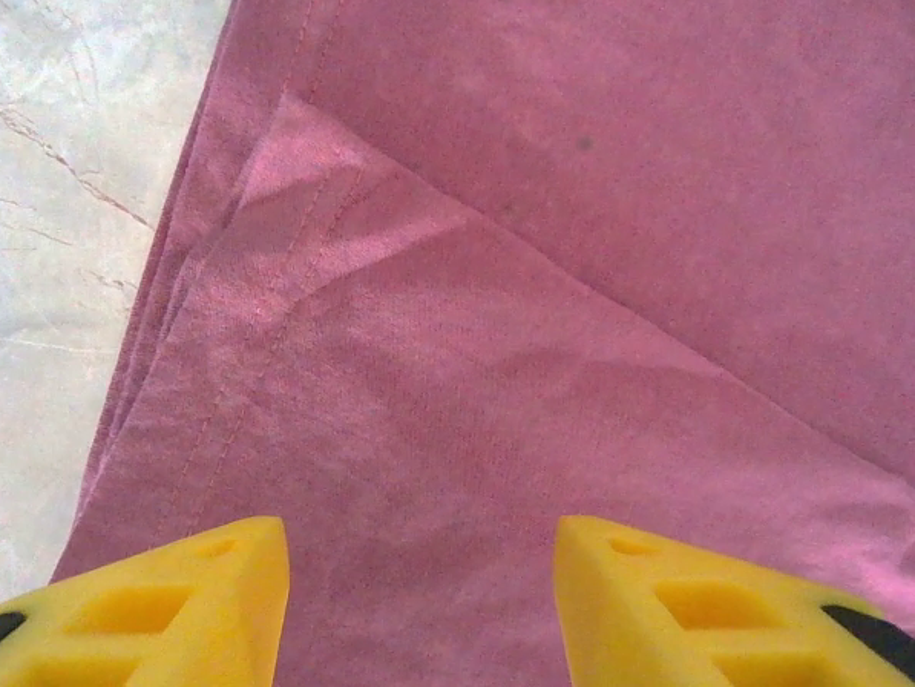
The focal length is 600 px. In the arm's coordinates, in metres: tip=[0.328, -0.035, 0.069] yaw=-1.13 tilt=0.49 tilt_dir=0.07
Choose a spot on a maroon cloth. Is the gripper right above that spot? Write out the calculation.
Maroon cloth: at (535, 235)
Spot straight below the gripper: (380, 473)
Gap right in the picture ≈ 0.037 m
Gap up in the picture ≈ 0.055 m
Picture right, in the arm's axes = (cos(yaw), sin(yaw)) = (cos(-1.13), sin(-1.13)) = (0.427, -0.904)
Picture up, in the arm's axes = (-sin(yaw), cos(yaw)) = (0.904, 0.427)
Move = gap right * picture right + gap up * picture up = 0.037 * (0.427, -0.904) + 0.055 * (0.904, 0.427) = (0.066, -0.010) m
Goal = tip + move = (0.328, -0.035) + (0.066, -0.010) = (0.394, -0.045) m
Distance to move = sqrt(0.066^2 + (-0.010)^2) = 0.067 m
Lined up (within 0.02 m)? 0.067 >= 0.02, so no
